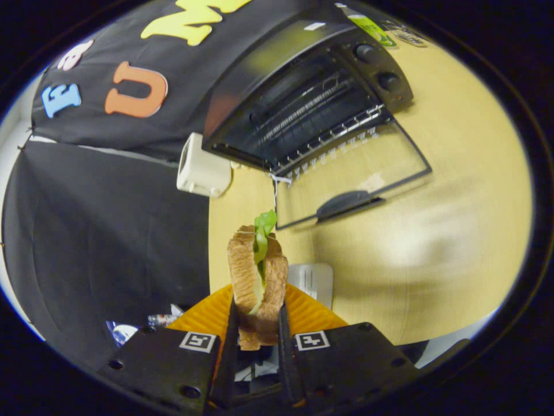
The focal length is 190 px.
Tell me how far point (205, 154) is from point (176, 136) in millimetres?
397

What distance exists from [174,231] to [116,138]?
2.201 ft

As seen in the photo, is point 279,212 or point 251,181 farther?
point 251,181

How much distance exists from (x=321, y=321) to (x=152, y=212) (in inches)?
38.66

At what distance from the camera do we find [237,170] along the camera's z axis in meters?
0.58

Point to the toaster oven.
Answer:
(311, 92)

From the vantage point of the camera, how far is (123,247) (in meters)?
0.66

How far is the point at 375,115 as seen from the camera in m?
0.23

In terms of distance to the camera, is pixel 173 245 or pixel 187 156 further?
pixel 173 245

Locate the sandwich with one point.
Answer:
[258, 277]

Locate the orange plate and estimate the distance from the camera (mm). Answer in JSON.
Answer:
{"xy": [311, 315], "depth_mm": 87}

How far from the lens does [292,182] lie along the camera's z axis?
382 mm

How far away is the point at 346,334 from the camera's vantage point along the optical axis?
59mm

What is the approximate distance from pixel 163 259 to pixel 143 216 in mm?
276

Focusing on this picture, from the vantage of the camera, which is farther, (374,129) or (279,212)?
(279,212)

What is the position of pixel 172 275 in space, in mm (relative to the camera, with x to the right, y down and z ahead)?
(-527, 403, 785)

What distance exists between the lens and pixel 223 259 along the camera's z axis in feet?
1.73

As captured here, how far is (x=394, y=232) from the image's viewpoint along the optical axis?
0.22 metres

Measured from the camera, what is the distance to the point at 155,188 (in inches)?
33.00

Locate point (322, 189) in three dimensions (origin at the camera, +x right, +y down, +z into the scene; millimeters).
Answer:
(83, -37, 326)
